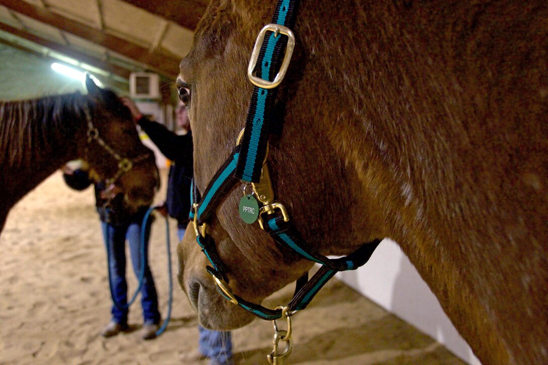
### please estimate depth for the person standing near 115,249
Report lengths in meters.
approximately 2.93 m

